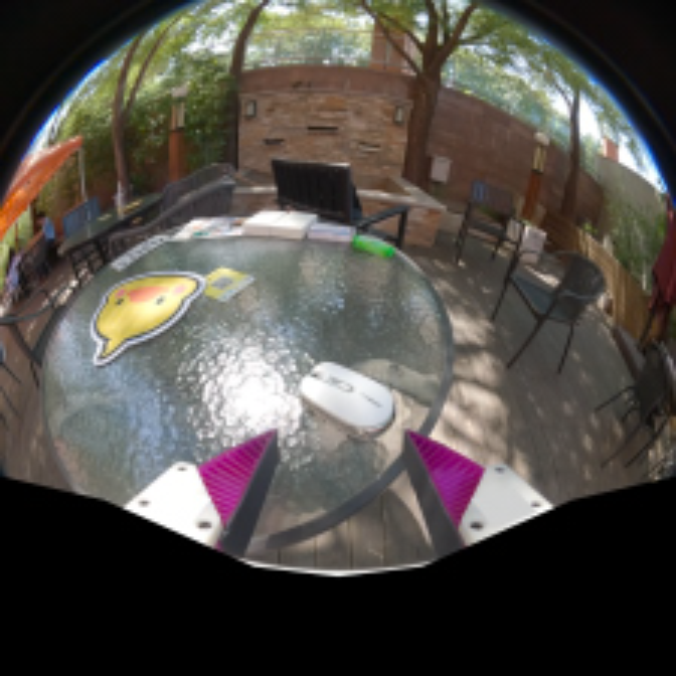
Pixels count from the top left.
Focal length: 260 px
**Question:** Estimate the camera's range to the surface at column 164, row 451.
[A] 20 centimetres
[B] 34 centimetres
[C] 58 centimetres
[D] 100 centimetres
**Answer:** A

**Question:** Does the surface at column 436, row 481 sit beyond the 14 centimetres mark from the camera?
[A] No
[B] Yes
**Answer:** A

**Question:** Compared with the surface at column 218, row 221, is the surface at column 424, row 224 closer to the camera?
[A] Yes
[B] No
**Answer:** B

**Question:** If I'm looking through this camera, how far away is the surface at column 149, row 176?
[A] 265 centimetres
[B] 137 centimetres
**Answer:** A

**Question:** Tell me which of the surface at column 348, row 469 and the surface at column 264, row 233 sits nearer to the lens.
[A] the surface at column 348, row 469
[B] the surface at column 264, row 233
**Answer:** A

